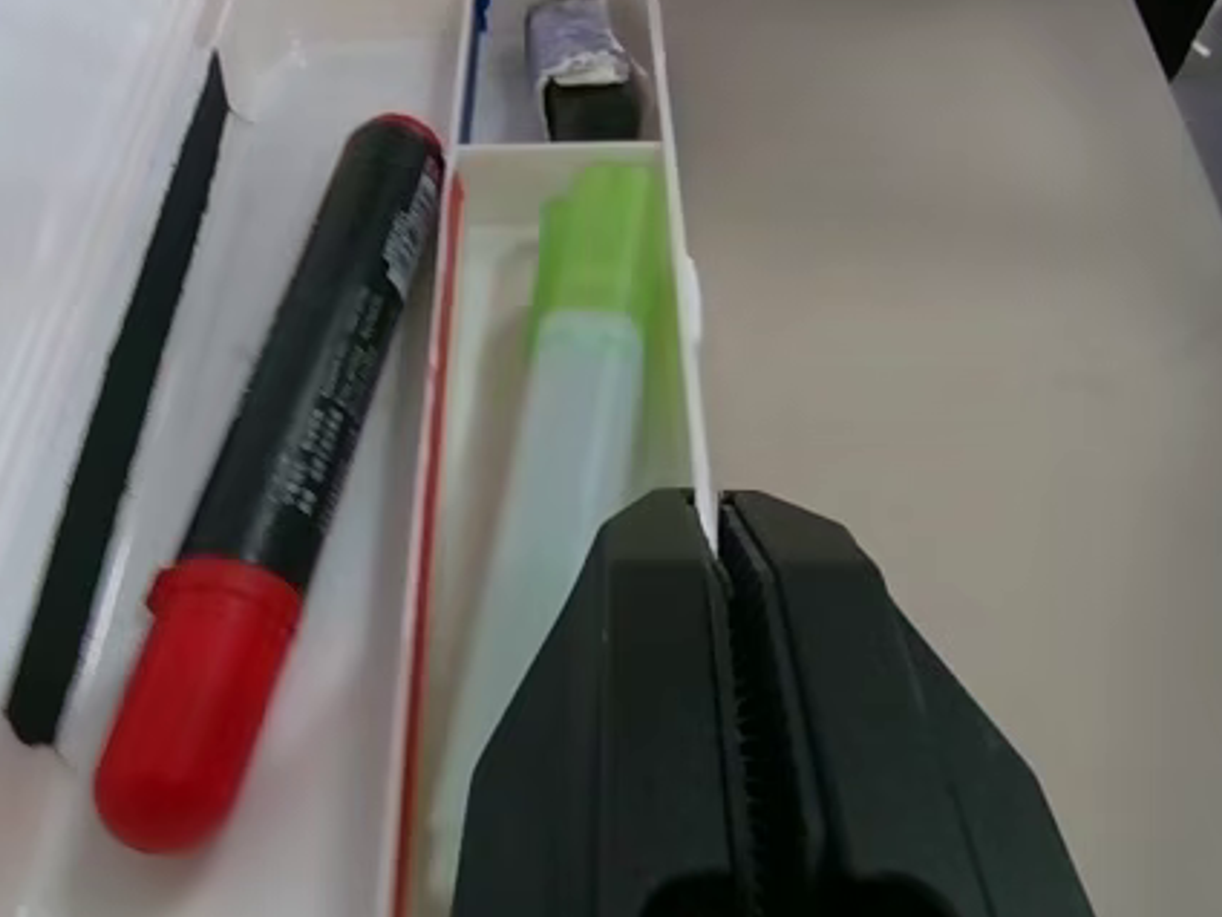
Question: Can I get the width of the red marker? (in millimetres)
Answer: 16 mm

